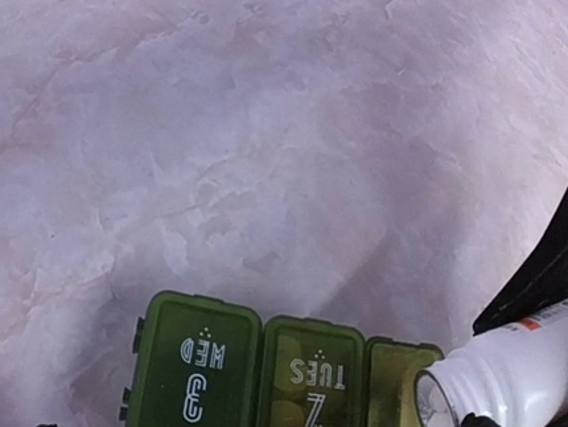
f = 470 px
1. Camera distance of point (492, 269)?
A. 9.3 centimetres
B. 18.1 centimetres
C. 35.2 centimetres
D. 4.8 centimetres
B.
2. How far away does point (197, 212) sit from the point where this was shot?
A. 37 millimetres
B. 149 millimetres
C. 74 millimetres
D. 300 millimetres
B.
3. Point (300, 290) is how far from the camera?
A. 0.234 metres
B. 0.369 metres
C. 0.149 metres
C.
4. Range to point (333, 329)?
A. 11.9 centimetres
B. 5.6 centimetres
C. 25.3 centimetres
A.
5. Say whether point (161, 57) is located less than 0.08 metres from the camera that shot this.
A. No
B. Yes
A.
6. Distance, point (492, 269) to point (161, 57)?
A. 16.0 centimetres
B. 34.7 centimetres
A.
